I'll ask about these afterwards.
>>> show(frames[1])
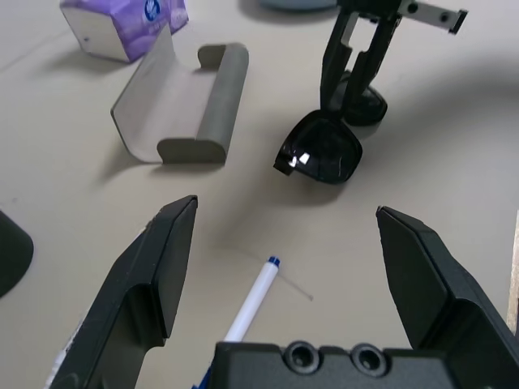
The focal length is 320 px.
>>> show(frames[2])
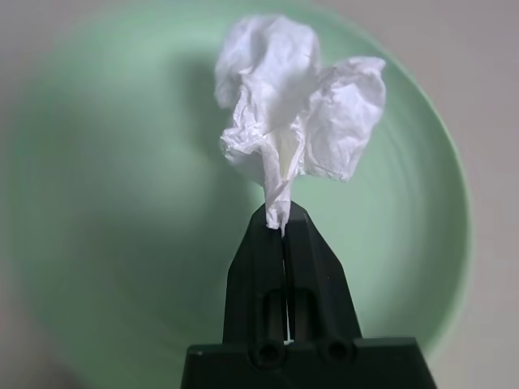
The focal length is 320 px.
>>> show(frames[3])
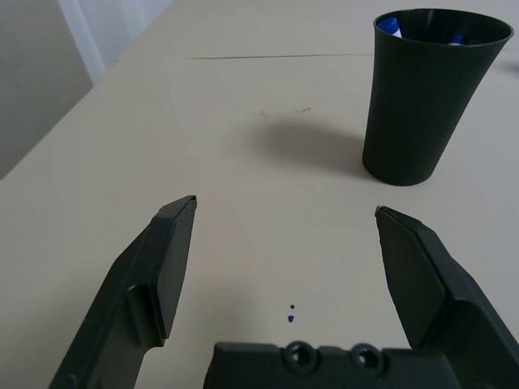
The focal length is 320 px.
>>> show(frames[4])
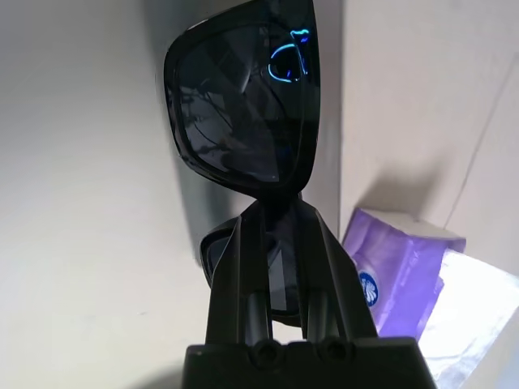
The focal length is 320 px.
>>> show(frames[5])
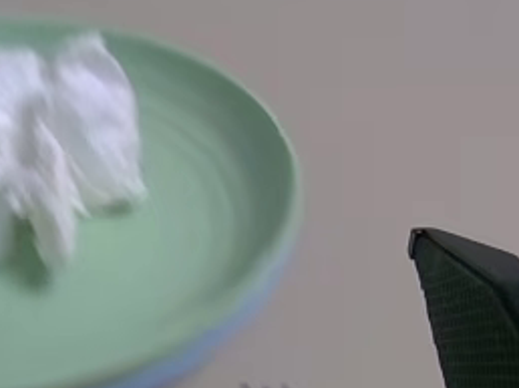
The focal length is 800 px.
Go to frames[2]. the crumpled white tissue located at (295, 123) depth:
10.8 cm.
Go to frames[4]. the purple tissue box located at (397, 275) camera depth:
24.5 cm.
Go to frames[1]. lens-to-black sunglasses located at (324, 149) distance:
25.3 cm.
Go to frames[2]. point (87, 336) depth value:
12.5 cm.
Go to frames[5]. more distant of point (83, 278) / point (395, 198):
Point (395, 198).
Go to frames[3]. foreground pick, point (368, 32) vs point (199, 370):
Point (199, 370).
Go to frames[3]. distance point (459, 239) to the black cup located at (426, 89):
11.1 cm.
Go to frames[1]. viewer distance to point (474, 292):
7.7 cm.
